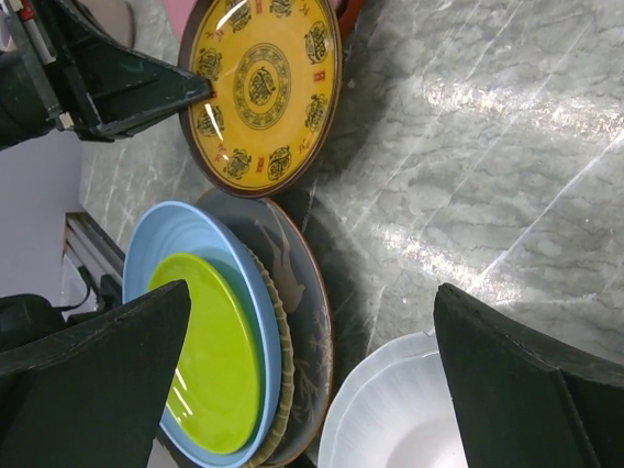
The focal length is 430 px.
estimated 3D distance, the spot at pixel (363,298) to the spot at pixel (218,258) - 11 cm
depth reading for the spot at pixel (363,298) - 27 cm
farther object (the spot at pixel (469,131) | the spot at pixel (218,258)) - The spot at pixel (218,258)
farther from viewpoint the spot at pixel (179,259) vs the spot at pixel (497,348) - The spot at pixel (179,259)
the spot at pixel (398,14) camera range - 24 cm
